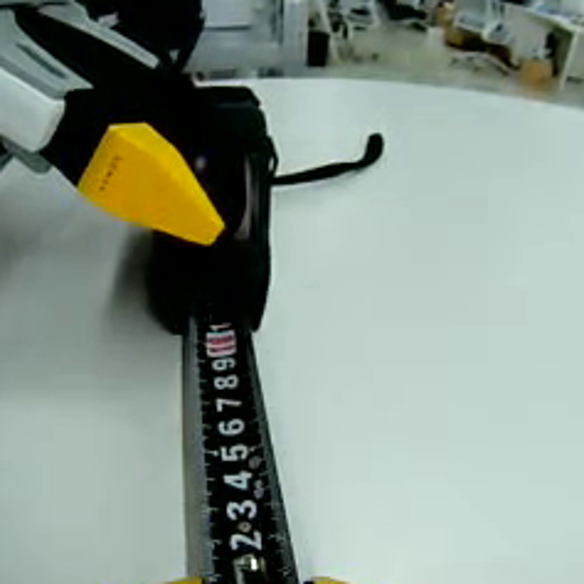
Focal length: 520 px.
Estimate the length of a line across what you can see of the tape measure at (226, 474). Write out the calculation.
True span ≈ 2.3 cm
Opposite edges: (193, 477), (274, 470)
Span in pixels = √((274 - 193)² + (477 - 470)²) = 81 px
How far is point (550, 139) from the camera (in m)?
0.42
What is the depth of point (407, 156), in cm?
35.6
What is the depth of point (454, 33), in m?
3.90
